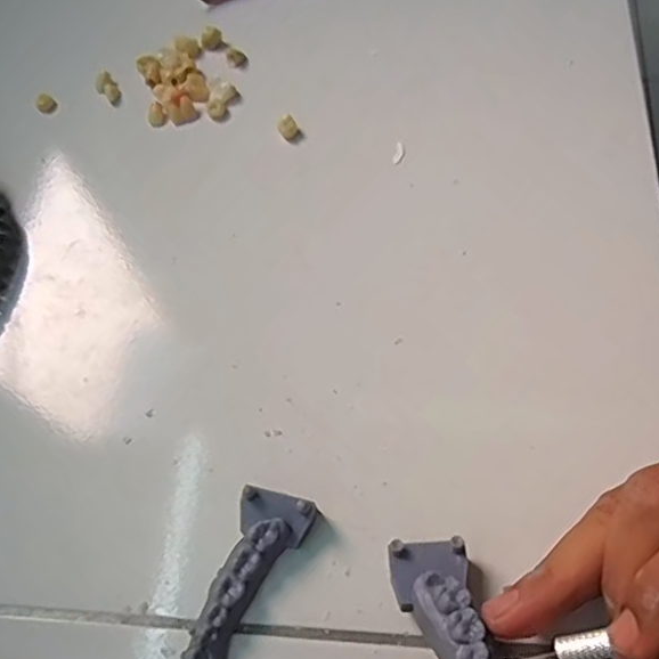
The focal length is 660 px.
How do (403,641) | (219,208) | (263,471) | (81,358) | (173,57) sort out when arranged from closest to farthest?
(403,641)
(263,471)
(81,358)
(219,208)
(173,57)

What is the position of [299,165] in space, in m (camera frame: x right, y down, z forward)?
(-0.015, -0.081, 0.331)

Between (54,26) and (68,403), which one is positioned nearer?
(68,403)

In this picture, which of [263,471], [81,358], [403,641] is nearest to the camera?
[403,641]

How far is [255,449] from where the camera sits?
0.263m

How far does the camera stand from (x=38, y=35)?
44.9cm

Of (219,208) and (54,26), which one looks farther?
(54,26)

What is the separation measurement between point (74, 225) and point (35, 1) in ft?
0.711

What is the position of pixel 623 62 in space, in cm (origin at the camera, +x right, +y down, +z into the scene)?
(15.6, -14.1, 34.7)

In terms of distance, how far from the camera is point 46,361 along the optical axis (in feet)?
0.941

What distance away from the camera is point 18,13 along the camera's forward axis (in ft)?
1.447

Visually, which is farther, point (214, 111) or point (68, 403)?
point (214, 111)

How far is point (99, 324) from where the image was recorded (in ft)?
0.969

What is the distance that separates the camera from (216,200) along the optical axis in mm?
324

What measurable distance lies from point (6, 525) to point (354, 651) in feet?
0.470

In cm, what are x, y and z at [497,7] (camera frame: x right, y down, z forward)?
(9.5, -18.2, 37.5)

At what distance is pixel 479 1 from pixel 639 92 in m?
0.107

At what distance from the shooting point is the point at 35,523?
0.843 feet

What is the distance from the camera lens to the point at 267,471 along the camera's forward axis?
0.849ft

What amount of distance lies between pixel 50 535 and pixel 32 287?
11.4cm

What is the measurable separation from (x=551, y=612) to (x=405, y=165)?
0.701 feet

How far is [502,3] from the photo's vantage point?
0.376 m

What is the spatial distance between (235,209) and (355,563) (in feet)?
0.573
